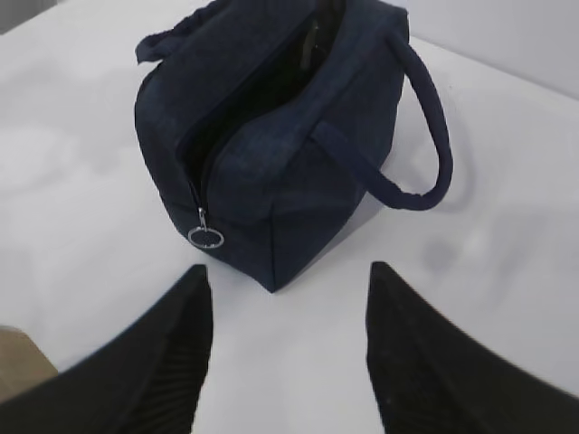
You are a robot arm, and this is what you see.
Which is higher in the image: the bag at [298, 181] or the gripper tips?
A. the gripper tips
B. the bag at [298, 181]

B.

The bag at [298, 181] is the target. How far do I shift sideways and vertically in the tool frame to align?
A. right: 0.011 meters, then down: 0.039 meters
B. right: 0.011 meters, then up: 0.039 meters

A.

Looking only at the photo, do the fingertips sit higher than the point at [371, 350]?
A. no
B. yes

B.

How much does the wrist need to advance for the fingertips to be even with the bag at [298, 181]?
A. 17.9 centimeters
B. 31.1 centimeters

A.

